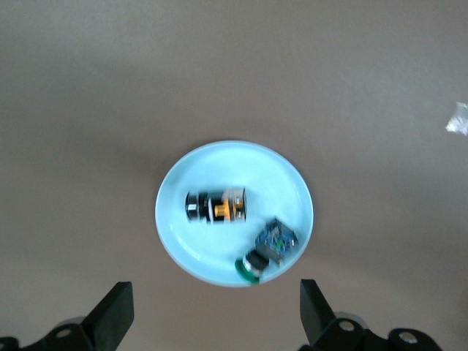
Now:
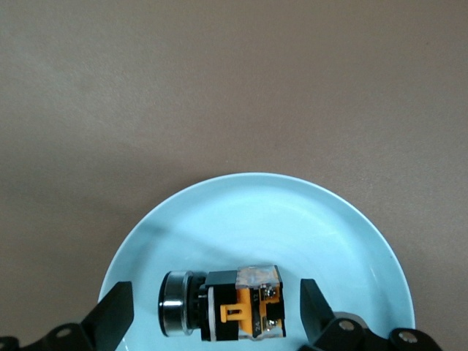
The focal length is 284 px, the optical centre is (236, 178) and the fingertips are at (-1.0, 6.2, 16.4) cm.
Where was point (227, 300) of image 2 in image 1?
[218, 204]
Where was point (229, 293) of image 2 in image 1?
[218, 201]
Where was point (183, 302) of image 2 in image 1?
[197, 205]
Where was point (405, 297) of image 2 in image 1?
[310, 204]
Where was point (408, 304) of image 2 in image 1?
[311, 208]
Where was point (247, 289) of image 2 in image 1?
[227, 200]
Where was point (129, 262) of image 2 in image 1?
[169, 186]
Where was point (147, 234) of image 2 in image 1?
[177, 171]
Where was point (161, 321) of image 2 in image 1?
[187, 214]
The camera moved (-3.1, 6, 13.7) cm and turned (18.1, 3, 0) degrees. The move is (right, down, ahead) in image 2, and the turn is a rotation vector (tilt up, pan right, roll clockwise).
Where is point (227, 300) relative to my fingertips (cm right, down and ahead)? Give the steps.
Same point in image 1: (218, 204)
Lens distortion: small
With the camera's turn undone = (218, 204) rotated by (-18.1, -3, 0) degrees = (201, 301)
Disparity in x = 201 − 227 = -26 px
Pixels from centre = 201 − 236 = -35 px
Depth = (focal length × move right − pixels from centre × move ahead) ÷ disparity = (284 × (-3.1) − (-35) × 13.7) ÷ (-26) = (-880.4 − (-479.5)) ÷ (-26) = -400.9 ÷ (-26) = 15.4 cm
Right of the camera = (x − centre x) × depth ÷ focal length = (227 − 236) × 15.4 ÷ 284 = -0.5 cm
Down from the camera = (y − centre y) × depth ÷ focal length = (300 − 178) × 15.4 ÷ 284 = 6.6 cm
From the fingertips = (right, down, depth) − fingertips = (-0.5, 6.6, 15.4) − (-1.0, 6.2, 16.4) = (0.5, 0.4, -1.0) cm
Would closing now pinch that exact spot? yes
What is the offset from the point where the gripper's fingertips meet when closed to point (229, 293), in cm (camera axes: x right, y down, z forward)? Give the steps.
Same point in image 1: (218, 201)
Lens distortion: small
With the camera's turn undone = (218, 201) rotated by (-18.1, -3, 0) degrees = (201, 297)
Disparity in x = 201 − 229 = -28 px
Pixels from centre = 201 − 236 = -35 px
Depth = (focal length × move right − pixels from centre × move ahead) ÷ disparity = (284 × (-3.1) − (-35) × 13.7) ÷ (-28) = (-880.4 − (-479.5)) ÷ (-28) = -400.9 ÷ (-28) = 14.3 cm
Right of the camera = (x − centre x) × depth ÷ focal length = (229 − 236) × 14.3 ÷ 284 = -0.4 cm
Down from the camera = (y − centre y) × depth ÷ focal length = (293 − 178) × 14.3 ÷ 284 = 5.8 cm
From the fingertips = (right, down, depth) − fingertips = (-0.4, 5.8, 14.3) − (-1.0, 6.2, 16.4) = (0.6, -0.4, -2.1) cm
Would closing now pinch that exact spot? yes
